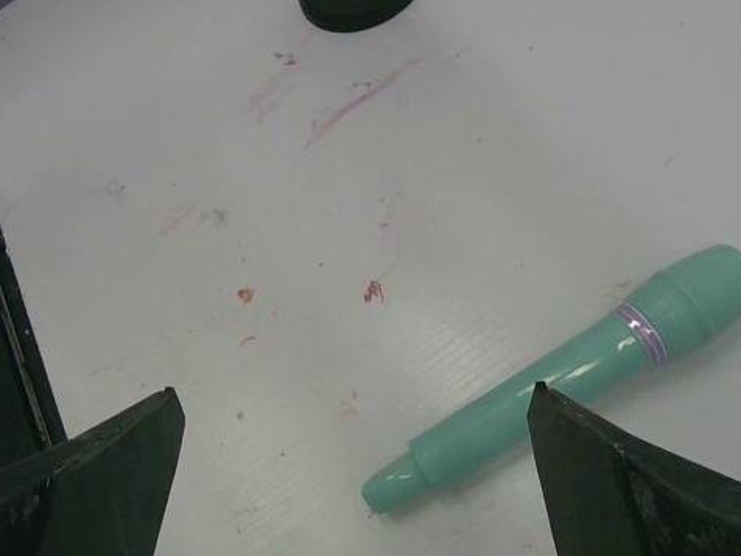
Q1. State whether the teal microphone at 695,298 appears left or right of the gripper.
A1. right

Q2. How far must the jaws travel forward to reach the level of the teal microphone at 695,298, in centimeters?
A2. 12.5 centimeters

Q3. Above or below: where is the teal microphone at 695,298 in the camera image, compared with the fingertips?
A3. above

